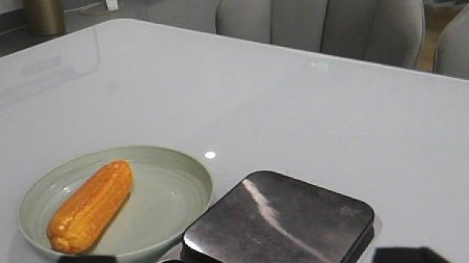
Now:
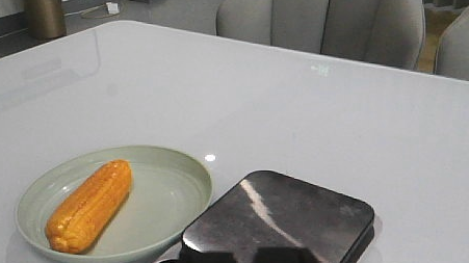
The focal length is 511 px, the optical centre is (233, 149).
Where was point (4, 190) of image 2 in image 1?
[5, 190]
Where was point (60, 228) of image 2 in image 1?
[62, 228]
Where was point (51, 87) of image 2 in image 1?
[51, 86]
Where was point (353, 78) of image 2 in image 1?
[352, 77]
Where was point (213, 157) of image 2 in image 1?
[213, 154]
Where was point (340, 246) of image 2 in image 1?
[340, 247]
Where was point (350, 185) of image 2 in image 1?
[350, 185]
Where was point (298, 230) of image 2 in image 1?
[299, 230]
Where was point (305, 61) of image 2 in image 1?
[304, 60]
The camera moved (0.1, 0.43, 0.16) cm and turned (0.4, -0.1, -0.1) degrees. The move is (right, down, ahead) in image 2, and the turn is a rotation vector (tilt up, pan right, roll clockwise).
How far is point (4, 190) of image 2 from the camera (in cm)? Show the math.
Match in image 1: (5, 190)
Lens distortion: small
Without the rotation = (5, 190) rotated by (-0.4, 0.1, 0.1) degrees = (6, 193)
Disparity in y = 193 - 190 = 3 px, too small to triangulate
Estimated depth ≈ 59.0 cm
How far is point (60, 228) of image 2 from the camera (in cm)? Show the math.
Match in image 1: (62, 228)
Lens distortion: small
Without the rotation = (62, 228) rotated by (-0.4, 0.1, 0.1) degrees = (63, 231)
Disparity in x = 63 - 60 = 3 px, too small to triangulate
Estimated depth ≈ 45.7 cm
